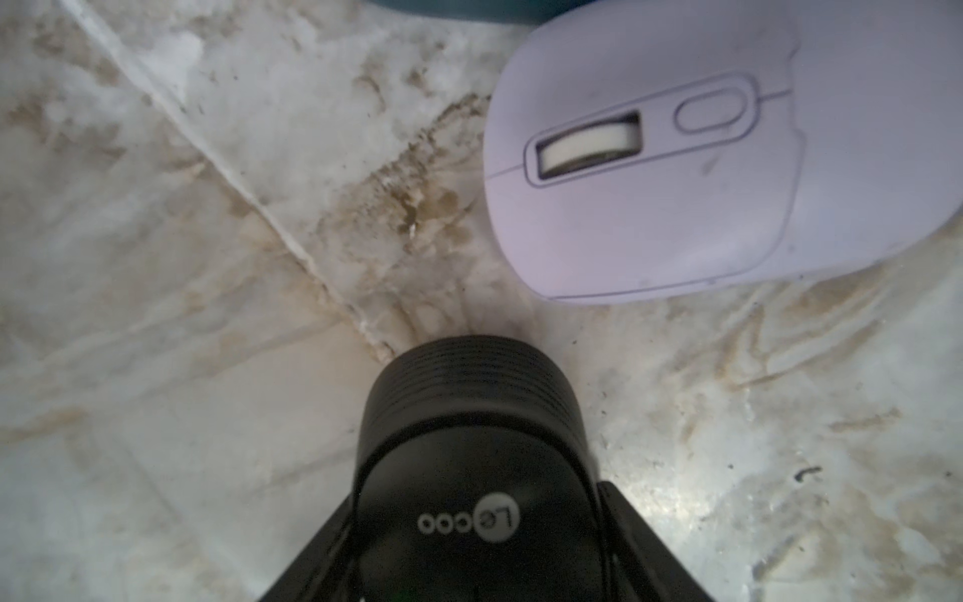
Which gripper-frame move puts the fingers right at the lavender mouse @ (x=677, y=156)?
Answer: 0.035 meters right, 0.084 meters up, 0.002 meters forward
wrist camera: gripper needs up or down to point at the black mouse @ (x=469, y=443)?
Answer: up
